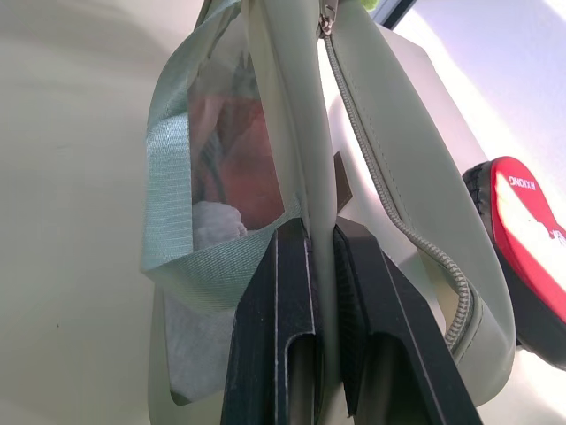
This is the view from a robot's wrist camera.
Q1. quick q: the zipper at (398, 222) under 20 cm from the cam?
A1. yes

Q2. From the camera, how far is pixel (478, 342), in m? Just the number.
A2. 0.088

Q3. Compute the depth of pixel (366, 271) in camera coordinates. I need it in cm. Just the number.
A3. 6.7

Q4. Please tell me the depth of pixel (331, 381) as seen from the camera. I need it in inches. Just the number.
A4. 2.7

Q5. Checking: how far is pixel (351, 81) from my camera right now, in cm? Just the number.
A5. 13.3

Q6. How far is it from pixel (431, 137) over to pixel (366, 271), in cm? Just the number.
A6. 8.0

